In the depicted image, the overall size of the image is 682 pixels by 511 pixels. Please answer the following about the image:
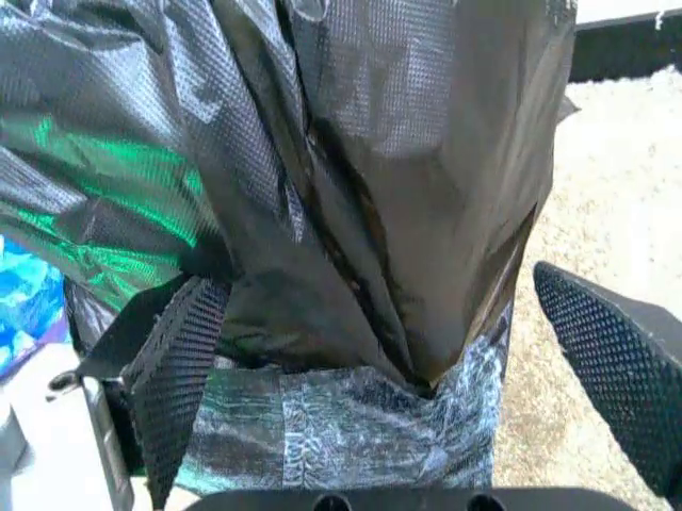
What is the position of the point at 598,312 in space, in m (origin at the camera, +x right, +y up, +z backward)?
(0.068, -0.010, -0.088)

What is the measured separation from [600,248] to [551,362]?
0.322 feet

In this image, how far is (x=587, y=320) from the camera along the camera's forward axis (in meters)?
0.091

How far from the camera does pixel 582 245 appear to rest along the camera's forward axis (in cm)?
30.8

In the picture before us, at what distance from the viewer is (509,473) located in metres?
0.242

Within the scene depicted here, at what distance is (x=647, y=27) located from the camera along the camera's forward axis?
349mm

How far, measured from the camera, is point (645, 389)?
0.076m

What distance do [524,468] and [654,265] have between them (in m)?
0.169

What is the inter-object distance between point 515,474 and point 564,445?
3.7cm

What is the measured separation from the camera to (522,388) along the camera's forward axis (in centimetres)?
26.8

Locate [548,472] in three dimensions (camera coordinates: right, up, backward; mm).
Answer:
(146, -110, -235)

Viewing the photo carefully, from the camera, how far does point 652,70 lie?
363mm

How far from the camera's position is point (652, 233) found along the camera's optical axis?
289mm

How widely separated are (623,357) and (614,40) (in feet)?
1.380

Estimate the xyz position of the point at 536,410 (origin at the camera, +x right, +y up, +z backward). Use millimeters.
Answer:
(151, -85, -256)

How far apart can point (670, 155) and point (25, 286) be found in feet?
2.650

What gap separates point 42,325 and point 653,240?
749 mm

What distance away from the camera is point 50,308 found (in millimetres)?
508
